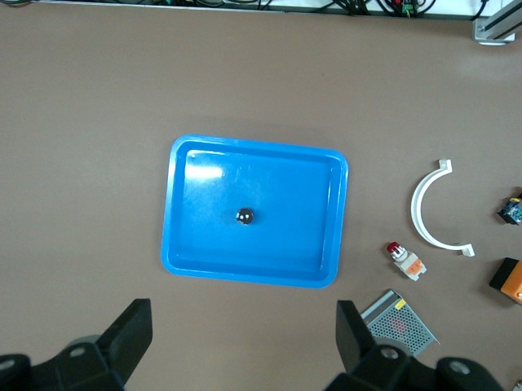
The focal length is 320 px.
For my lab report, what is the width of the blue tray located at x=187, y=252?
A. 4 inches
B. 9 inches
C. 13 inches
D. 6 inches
C
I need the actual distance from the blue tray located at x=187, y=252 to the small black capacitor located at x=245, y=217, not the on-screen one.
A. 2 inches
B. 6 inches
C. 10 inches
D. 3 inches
B
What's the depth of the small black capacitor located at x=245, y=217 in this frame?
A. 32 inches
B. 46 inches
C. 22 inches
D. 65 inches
C
